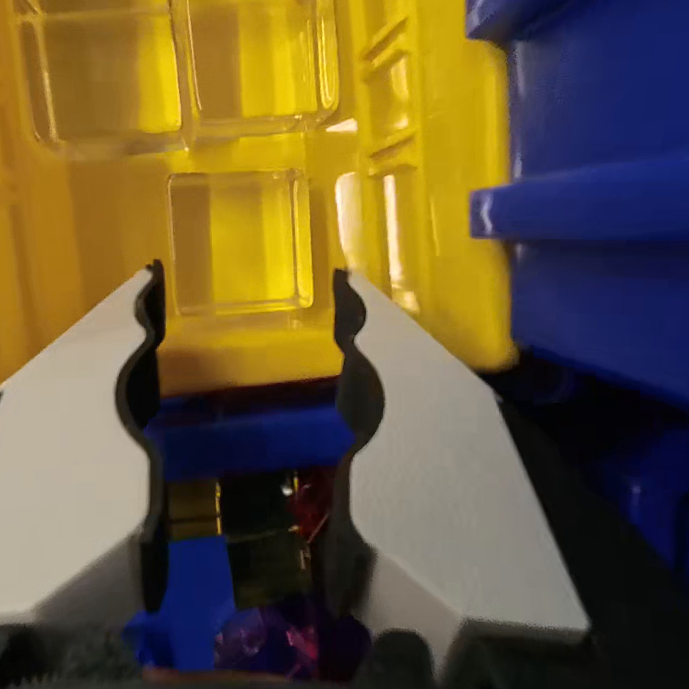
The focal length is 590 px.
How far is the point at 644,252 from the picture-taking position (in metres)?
0.079

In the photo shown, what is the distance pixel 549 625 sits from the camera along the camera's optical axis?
2.65 inches

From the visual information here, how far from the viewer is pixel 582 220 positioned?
0.080m

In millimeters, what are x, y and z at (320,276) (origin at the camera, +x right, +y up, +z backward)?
(-10, 22, -187)

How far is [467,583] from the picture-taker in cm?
7.0

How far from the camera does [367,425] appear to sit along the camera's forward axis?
0.106 meters

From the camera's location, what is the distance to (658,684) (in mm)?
64

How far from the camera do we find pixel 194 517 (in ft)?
0.583

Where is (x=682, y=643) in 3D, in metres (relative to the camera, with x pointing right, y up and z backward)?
(0.033, -0.030, -0.068)

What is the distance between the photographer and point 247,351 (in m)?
0.152

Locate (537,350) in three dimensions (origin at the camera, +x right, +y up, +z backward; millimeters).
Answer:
(31, -1, -105)

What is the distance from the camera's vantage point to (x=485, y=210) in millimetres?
102
